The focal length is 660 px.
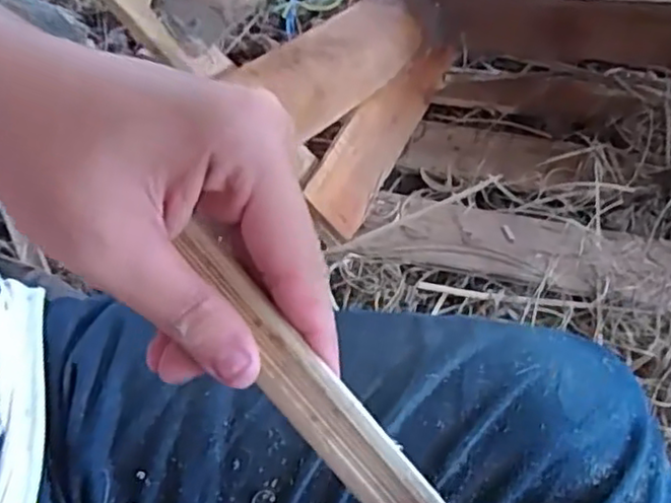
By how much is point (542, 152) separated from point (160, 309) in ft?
1.94

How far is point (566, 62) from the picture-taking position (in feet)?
2.58

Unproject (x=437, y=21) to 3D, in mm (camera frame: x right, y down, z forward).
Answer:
(118, -256, 785)

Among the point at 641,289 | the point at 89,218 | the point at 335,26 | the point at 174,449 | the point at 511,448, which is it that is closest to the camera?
the point at 89,218

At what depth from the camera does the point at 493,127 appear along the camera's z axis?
2.475 feet

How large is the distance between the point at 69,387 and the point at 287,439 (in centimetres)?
12.4

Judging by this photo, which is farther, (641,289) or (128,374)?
(641,289)

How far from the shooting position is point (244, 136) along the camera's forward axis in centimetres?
18.7

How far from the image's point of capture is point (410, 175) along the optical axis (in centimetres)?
73.6

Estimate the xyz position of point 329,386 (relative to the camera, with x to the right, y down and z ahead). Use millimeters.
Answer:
(-2, 40, 195)

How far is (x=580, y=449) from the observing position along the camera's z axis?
0.29 meters

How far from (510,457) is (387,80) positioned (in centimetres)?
49.0

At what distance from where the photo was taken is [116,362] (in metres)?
0.38

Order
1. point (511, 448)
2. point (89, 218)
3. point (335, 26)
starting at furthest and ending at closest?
1. point (335, 26)
2. point (511, 448)
3. point (89, 218)

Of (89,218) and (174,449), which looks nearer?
(89,218)

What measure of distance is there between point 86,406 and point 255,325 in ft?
0.66

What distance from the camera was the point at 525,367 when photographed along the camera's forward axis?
0.31m

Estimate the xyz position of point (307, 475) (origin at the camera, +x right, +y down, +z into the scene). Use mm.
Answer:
(-14, 112, 324)

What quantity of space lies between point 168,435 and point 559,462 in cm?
20.0

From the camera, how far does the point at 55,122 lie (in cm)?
19.2

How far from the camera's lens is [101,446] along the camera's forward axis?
349mm

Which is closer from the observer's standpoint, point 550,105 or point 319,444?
point 319,444

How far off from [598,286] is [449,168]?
0.21 meters
